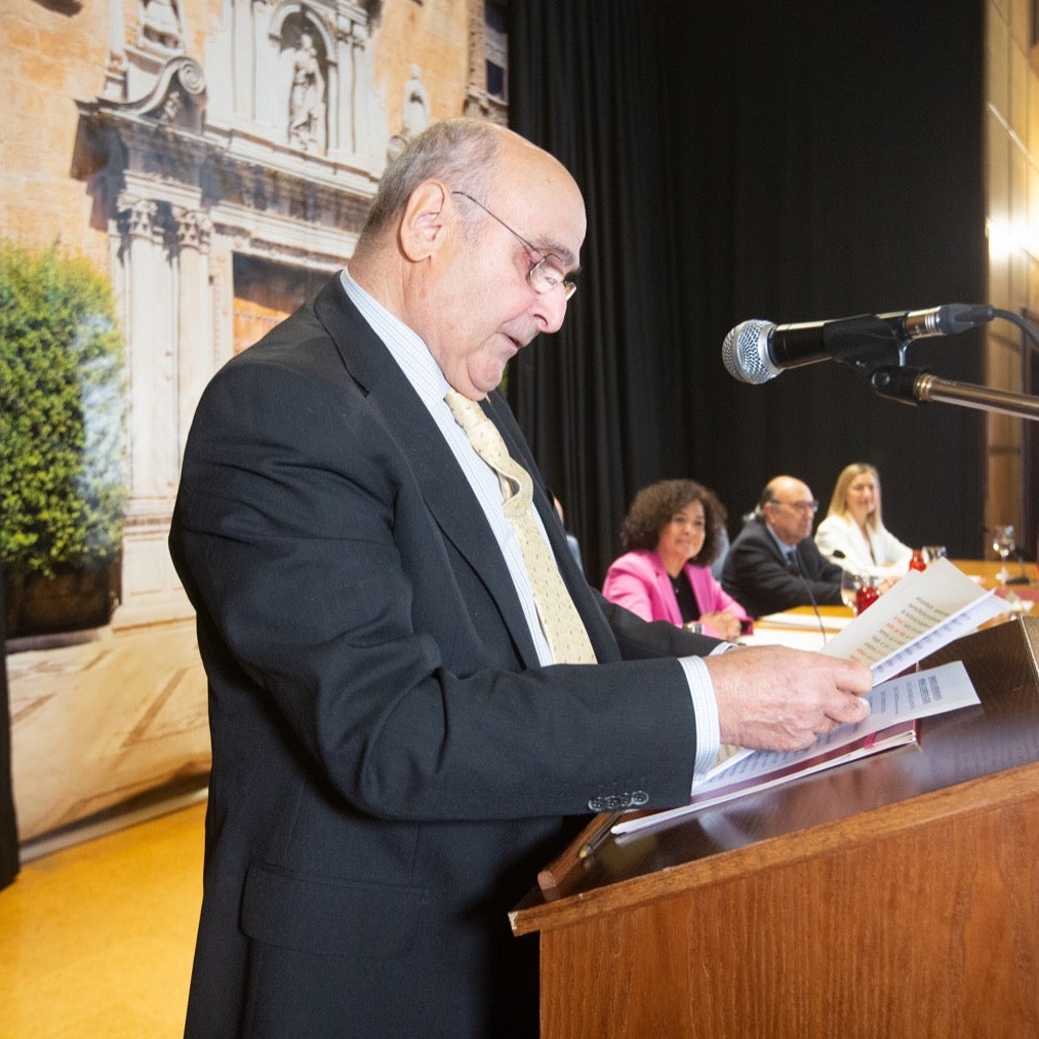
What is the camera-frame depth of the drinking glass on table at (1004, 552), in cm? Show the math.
Edge pixels: (1000, 525), (1005, 585)
True span parallel to the image plane ≈ 26.4 cm
Span in pixels = √((1005 - 1000)² + (585 - 525)²) = 60 px
Focal length ≈ 1130 px
Distance from the camera = focal length · true span / span in pixels = 1130 · 26.4 / 60 = 497.2 cm
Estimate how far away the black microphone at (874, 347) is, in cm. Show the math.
Edge pixels: (722, 344), (987, 322)
True span parallel to the image plane ≈ 33.5 cm
Span in pixels = √((987 - 722)² + (344 - 322)²) = 266 px
Distance from the camera = focal length · true span / span in pixels = 1130 · 33.5 / 266 = 142.3 cm
